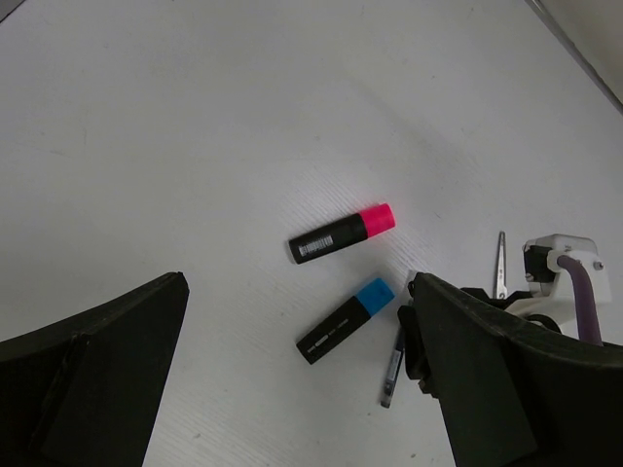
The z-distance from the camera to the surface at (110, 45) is 31.6 centimeters.
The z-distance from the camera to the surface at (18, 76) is 29.8 centimeters.
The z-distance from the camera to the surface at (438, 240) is 40.1 centimeters.
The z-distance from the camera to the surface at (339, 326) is 35.5 centimeters.
